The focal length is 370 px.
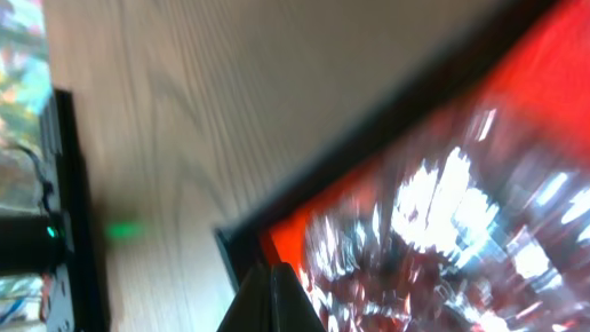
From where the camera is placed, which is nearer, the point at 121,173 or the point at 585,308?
the point at 585,308

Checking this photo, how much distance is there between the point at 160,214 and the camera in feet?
0.98

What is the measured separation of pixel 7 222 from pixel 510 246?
0.40m

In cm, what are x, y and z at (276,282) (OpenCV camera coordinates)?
(-0.4, 2.6, 8.3)

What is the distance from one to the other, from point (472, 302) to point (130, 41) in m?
0.37

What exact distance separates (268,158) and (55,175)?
0.29 m

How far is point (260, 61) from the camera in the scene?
0.799 feet

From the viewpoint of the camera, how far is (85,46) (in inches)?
17.73

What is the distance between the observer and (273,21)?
24.0cm

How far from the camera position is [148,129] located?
12.89 inches

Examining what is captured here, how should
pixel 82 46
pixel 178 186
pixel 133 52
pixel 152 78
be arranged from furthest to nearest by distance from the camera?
pixel 82 46 > pixel 133 52 > pixel 152 78 > pixel 178 186

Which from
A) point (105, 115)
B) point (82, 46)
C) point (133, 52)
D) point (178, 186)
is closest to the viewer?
point (178, 186)

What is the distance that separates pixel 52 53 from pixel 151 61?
322 mm

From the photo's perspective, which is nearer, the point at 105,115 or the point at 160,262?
the point at 160,262

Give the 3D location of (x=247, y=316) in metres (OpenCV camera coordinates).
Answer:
(-0.009, 0.028, 0.069)

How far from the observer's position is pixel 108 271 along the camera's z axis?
0.35 metres

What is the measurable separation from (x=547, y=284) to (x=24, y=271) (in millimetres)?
400

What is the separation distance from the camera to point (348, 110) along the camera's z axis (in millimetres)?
198

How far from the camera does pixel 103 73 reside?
40.4 centimetres

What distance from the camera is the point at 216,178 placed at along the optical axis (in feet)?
0.85

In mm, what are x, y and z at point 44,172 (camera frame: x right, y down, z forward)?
(-293, 7, 408)

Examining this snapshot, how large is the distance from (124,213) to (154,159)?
6.8 centimetres

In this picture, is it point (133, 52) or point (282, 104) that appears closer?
point (282, 104)
